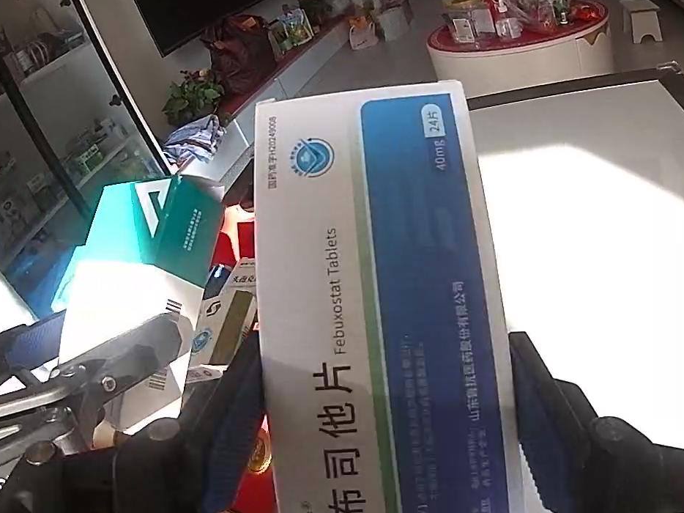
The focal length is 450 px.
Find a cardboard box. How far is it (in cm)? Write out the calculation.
Position in the image: (387, 360)
Edges: (262, 340), (502, 312)
Size in pixels = √((502 - 262)² + (340 - 312)²) = 242 px
Actual size ≈ 5.9 cm
Depth = focal length × actual size / size in pixels = 450 × 5.9 / 242 = 11.0 cm
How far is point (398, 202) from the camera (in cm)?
11.7
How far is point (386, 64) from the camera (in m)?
2.851
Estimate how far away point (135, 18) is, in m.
1.803
